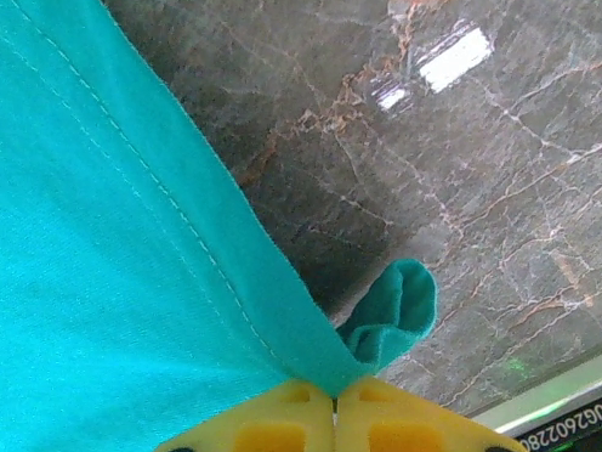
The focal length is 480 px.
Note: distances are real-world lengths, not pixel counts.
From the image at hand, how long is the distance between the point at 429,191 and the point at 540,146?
28mm

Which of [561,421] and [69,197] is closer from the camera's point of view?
[69,197]

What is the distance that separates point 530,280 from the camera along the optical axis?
0.14 meters

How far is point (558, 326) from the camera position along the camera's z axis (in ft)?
0.49

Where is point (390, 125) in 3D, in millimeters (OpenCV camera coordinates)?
(20, -22, 103)

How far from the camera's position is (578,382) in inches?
6.64

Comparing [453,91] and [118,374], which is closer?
[453,91]

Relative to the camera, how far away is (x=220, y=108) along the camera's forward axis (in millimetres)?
99

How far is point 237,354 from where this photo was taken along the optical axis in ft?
0.41

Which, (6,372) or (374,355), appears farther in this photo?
(6,372)

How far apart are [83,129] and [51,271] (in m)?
0.04

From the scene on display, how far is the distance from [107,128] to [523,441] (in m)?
0.19

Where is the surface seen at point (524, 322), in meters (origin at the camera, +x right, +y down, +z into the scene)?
(0.071, 0.031, 0.146)

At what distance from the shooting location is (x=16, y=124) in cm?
10.0

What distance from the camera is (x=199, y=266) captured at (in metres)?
0.12

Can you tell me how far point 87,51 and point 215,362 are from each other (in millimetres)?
81

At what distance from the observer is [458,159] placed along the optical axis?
109 mm

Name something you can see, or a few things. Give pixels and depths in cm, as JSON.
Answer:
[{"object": "hem", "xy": [193, 193], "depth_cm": 10.4}]
